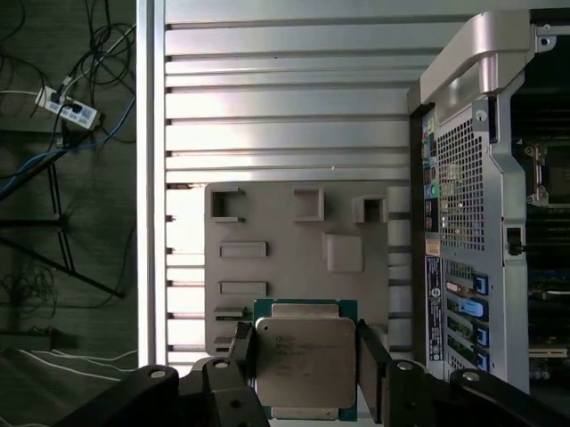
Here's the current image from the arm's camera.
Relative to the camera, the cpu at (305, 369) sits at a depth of 148 millimetres.
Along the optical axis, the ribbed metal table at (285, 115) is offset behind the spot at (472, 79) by 150 millimetres.
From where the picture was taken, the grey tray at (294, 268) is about 418 millimetres away.
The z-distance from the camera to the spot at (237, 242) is 415 millimetres.
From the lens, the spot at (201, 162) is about 435 millimetres away.
